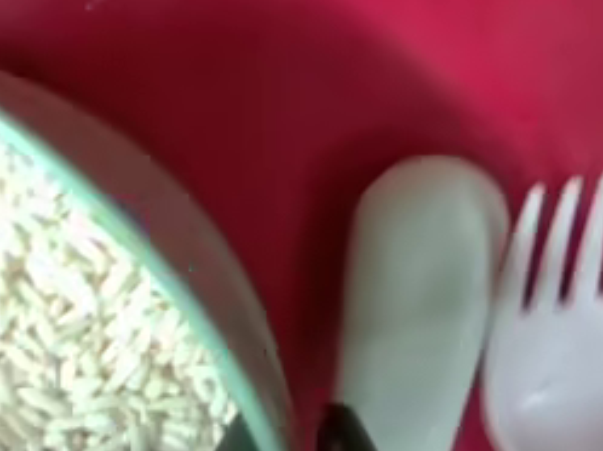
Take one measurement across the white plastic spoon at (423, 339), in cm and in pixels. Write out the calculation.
Real size ≈ 2.1 cm
Edge pixels: (341, 322), (481, 351)
Size in the image = √((481 − 341)² + (351 − 322)²) = 143 px
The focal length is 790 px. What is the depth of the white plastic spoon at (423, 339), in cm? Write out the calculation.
Distance from the camera = focal length × real size ÷ size in the image = 790 × 2.1 ÷ 143 = 11.6 cm
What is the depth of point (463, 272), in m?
0.112
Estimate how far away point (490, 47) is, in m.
0.109
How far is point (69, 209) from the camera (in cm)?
10.2
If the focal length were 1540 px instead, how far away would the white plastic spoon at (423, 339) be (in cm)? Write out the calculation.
Distance from the camera = focal length × real size ÷ size in the image = 1540 × 2.1 ÷ 143 = 22.6 cm
